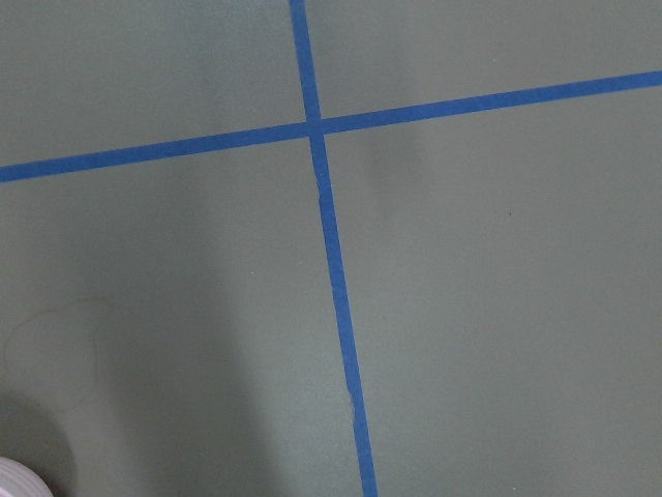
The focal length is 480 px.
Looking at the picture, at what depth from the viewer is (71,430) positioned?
326mm

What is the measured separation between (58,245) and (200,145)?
0.380 feet

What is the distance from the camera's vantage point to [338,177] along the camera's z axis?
1.074ft

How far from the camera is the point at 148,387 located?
12.91 inches

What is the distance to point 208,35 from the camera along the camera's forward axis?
1.034 ft

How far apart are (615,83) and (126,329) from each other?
381 mm

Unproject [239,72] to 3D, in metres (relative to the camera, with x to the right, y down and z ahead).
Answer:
(-0.061, -0.116, 0.318)

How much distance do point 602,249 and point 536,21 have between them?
0.547ft

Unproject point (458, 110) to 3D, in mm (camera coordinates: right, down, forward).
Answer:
(88, -94, 329)

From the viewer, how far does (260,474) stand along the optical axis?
13.28 inches

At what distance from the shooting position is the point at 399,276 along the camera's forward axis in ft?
1.099

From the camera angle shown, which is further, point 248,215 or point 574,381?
point 574,381

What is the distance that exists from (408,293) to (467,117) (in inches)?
5.07

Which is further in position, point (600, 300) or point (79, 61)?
point (600, 300)

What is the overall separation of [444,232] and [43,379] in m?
0.292

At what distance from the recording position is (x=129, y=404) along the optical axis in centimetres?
32.8

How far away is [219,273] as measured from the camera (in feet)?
1.071

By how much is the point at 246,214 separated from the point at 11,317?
171 mm

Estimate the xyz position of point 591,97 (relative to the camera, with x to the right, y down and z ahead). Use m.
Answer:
(0.183, -0.105, 0.335)

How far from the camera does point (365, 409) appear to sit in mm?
340

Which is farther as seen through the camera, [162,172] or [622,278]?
[622,278]
